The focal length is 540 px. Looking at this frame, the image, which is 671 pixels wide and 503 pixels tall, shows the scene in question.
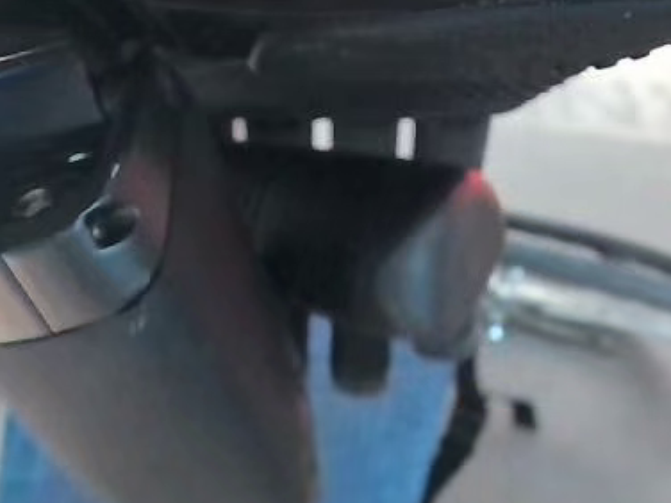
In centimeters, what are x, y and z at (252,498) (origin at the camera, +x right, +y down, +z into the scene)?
(-1.4, 4.1, 8.6)

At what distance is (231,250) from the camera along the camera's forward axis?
0.075 metres

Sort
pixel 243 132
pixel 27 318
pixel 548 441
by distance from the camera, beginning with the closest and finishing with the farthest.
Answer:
pixel 27 318 → pixel 243 132 → pixel 548 441

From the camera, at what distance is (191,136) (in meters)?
0.070

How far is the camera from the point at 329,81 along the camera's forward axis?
0.074 meters

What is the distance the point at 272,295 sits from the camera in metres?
0.088

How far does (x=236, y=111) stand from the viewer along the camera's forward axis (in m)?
0.088

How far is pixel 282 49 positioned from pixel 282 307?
0.042m

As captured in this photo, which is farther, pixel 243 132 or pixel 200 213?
pixel 243 132

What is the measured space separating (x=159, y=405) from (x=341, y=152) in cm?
6.1

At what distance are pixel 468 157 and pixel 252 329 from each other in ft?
0.217

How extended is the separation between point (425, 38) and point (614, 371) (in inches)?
32.00

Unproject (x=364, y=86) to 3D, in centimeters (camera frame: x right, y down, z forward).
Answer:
(0.4, -2.3, 7.7)

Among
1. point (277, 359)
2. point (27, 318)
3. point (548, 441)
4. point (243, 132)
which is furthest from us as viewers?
point (548, 441)

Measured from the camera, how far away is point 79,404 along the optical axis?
0.068 metres

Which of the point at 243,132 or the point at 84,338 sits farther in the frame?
the point at 243,132

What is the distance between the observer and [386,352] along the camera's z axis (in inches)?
5.11

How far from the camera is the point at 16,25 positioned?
0.057 meters

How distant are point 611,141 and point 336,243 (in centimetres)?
84.3

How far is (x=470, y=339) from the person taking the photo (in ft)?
0.368

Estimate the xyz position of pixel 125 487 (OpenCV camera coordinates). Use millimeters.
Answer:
(-32, 36, 78)

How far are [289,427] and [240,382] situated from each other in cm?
1.7

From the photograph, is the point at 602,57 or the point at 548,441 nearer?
the point at 602,57
